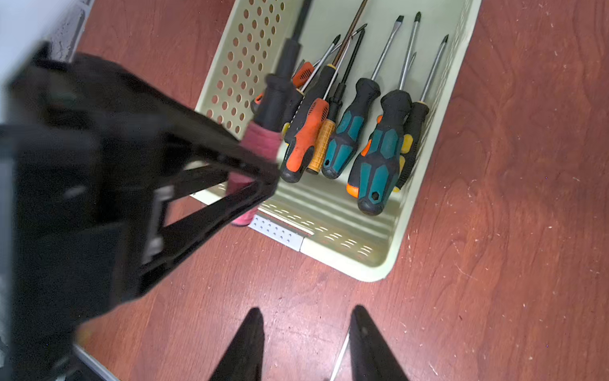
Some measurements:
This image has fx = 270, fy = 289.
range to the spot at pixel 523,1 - 0.24m.
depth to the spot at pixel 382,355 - 0.07m.
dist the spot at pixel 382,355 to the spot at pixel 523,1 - 0.33m.
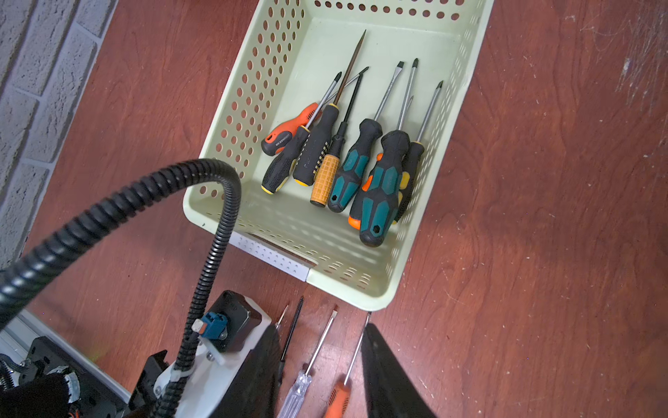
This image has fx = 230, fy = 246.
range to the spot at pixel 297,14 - 0.29m.
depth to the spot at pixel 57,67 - 0.46m.
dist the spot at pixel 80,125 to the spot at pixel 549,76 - 0.69m.
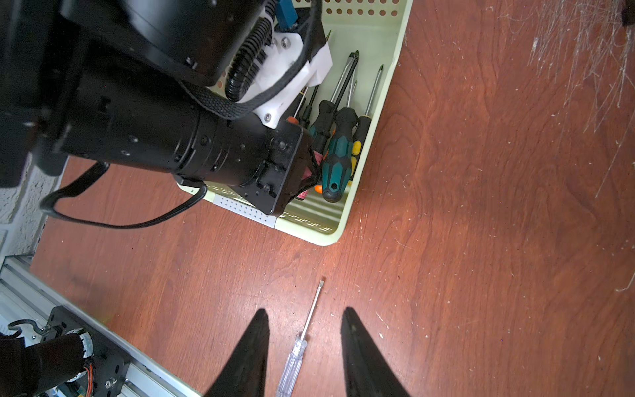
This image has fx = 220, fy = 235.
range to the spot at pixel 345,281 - 0.27m.
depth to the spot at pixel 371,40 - 0.31m.
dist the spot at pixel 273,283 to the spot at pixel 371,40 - 0.34m.
